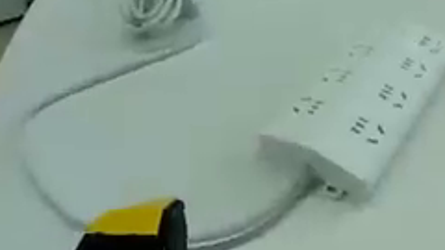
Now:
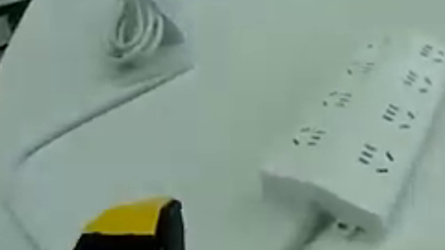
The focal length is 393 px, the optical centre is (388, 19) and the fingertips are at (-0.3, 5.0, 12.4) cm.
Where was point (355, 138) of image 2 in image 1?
[350, 110]
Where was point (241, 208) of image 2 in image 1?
[239, 165]
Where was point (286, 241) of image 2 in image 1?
[279, 195]
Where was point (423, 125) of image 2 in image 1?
[415, 105]
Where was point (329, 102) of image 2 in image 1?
[329, 78]
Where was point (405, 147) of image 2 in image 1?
[396, 122]
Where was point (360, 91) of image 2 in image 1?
[359, 70]
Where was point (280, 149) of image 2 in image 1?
[280, 115]
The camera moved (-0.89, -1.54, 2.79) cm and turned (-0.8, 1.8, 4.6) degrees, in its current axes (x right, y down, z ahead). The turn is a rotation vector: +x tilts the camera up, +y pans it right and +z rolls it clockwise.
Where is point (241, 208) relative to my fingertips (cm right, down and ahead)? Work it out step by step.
Match in image 1: (239, 165)
Lens distortion: too large to triangulate
Depth ≈ 23.6 cm
Right of the camera ≈ -10.2 cm
Down from the camera ≈ 13.1 cm
From the fingertips = (right, down, depth) - fingertips = (-10.2, 13.1, 23.6) - (-0.3, 5.0, 12.4) = (-9.9, 8.1, 11.2) cm
Between the fingers? no
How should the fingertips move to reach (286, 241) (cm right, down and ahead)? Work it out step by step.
Match in image 1: (279, 195)
Lens distortion: too large to triangulate
Depth ≈ 21.6 cm
Right of the camera ≈ -6.5 cm
Down from the camera ≈ 14.2 cm
From the fingertips = (right, down, depth) - fingertips = (-6.5, 14.2, 21.6) - (-0.3, 5.0, 12.4) = (-6.2, 9.2, 9.2) cm
Between the fingers? no
